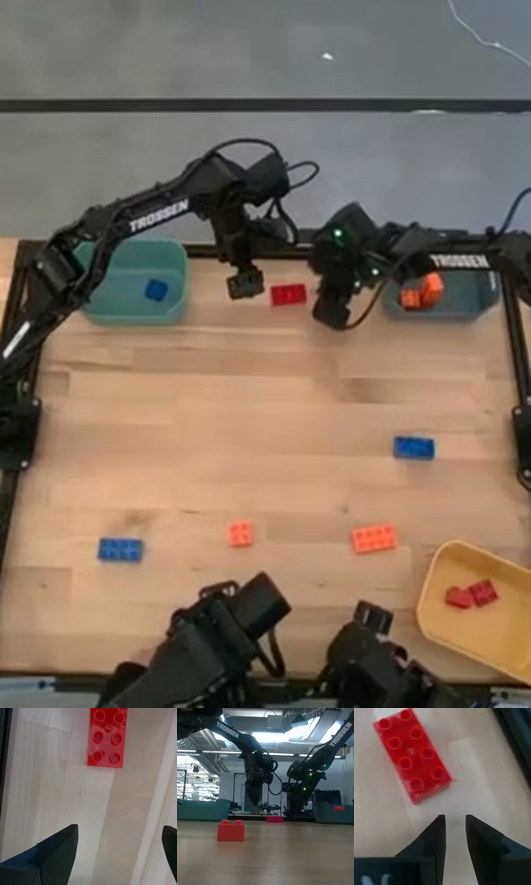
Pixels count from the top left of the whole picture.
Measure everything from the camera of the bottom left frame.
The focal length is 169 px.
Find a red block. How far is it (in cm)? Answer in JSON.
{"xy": [107, 736], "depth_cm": 14.2}
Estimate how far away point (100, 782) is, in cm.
16.8
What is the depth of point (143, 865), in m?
0.194
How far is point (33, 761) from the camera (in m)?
0.154
